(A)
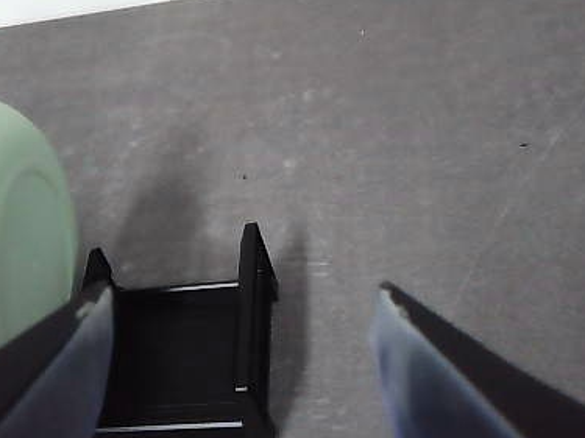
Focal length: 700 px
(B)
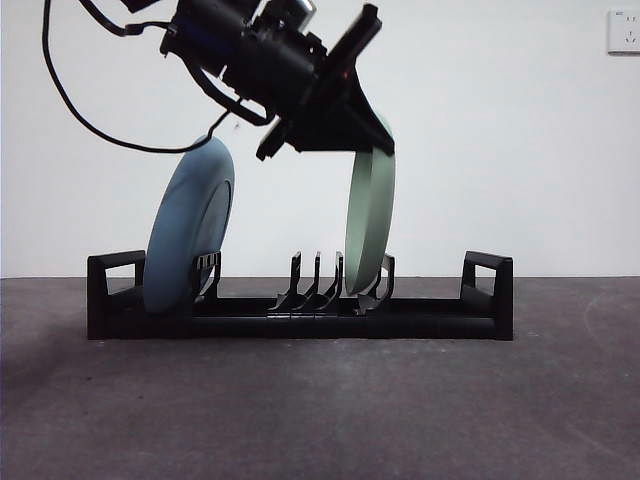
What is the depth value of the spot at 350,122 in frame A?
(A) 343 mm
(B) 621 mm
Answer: (B) 621 mm
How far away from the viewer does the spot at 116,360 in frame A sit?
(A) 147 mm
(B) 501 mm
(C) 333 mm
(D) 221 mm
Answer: (B) 501 mm
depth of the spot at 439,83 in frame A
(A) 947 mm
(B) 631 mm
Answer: (B) 631 mm
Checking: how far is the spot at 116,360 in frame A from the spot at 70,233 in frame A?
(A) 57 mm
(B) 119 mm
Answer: (B) 119 mm
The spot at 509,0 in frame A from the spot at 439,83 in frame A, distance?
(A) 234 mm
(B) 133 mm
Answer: (B) 133 mm
